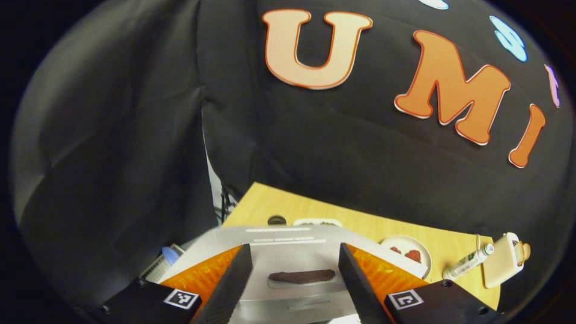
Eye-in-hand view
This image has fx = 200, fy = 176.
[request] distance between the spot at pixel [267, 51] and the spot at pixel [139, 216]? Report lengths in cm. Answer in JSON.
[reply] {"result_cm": 80.0}
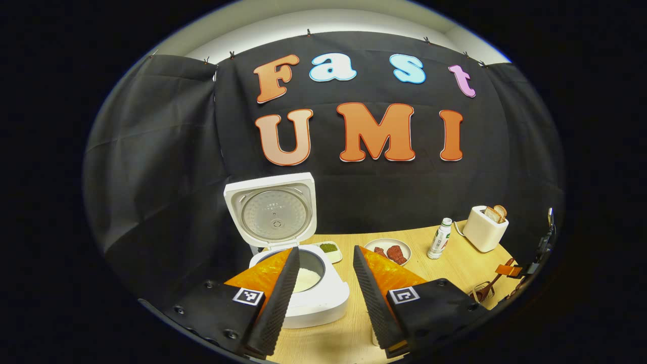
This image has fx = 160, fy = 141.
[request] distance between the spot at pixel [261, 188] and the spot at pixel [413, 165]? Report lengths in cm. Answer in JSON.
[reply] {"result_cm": 63.6}
